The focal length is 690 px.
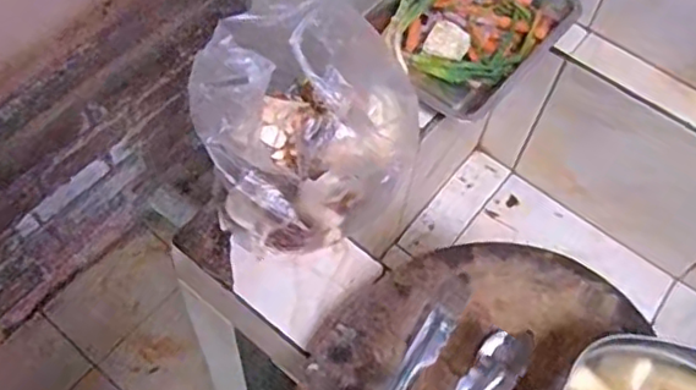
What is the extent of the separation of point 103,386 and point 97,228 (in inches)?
13.13

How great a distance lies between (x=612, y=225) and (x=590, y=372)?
56.1cm

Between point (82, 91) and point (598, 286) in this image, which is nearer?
point (598, 286)

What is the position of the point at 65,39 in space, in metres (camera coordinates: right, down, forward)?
(-0.507, -0.279, 1.219)

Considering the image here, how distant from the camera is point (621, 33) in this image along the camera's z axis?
906 mm

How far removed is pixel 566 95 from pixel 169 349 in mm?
973

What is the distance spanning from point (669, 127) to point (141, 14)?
0.921 m

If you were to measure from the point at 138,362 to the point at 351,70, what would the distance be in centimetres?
91.4

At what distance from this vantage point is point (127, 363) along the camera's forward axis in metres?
1.446

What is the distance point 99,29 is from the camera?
1250 millimetres

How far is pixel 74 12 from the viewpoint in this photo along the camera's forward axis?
1219 millimetres

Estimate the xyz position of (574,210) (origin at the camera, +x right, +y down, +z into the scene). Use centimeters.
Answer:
(36.1, 2.5, 112.4)

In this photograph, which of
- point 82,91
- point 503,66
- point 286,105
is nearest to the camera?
point 286,105

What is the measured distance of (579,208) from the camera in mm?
1114

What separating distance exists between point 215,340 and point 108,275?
1.205ft

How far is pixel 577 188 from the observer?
1.092 metres

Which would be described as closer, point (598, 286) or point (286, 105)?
point (598, 286)

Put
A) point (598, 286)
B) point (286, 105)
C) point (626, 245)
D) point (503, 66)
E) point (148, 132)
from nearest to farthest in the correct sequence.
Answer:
point (598, 286) → point (286, 105) → point (503, 66) → point (626, 245) → point (148, 132)

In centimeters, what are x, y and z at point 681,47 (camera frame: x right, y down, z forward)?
(41.3, -18.4, 87.3)

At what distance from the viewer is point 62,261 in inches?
57.41

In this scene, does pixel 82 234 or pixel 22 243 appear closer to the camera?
pixel 22 243

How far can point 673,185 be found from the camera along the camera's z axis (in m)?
0.981

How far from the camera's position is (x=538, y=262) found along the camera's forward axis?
2.323ft
